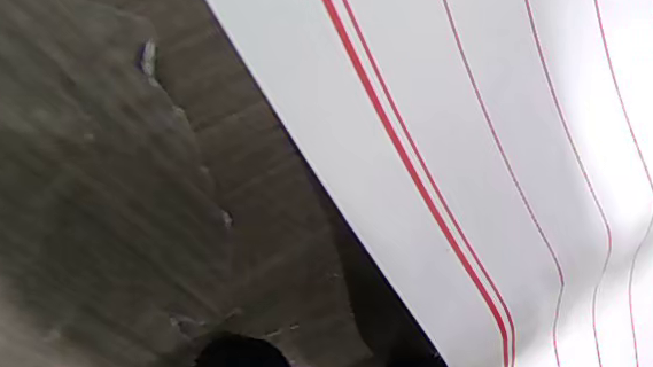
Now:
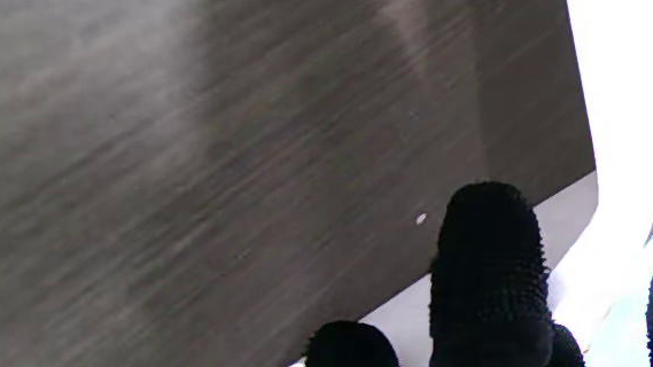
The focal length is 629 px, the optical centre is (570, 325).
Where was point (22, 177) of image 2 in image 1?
out of view
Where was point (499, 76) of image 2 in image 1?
out of view
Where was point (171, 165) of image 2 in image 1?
out of view
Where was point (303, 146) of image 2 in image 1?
out of view
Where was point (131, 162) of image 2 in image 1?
out of view
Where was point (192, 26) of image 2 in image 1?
out of view
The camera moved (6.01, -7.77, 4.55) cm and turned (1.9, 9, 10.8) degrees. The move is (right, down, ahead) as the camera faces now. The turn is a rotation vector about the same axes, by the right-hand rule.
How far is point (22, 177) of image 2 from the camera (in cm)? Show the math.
Match in image 1: out of view, so can't triangulate
Depth by eye: about 8.0 cm
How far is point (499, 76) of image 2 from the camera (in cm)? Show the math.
Match in image 1: out of view, so can't triangulate
Depth by eye: about 15.4 cm
